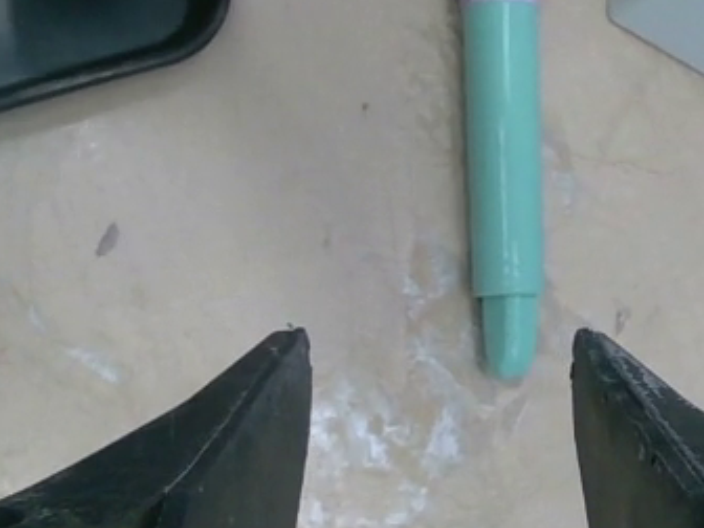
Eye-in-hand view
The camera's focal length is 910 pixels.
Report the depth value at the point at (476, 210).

Around 402 millimeters.

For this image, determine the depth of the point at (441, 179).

It's about 420 millimeters away.

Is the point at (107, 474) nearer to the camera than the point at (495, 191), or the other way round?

The point at (107, 474), by the look of it.

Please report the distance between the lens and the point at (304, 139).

The camera is 407 millimeters from the point at (304, 139).

